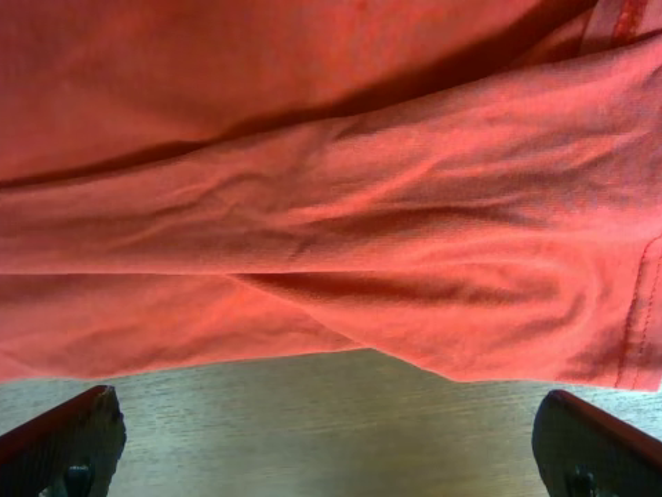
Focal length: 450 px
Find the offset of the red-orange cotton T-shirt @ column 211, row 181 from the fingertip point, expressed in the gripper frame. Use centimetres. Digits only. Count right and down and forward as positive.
[-5.1, -1.6, +11.7]
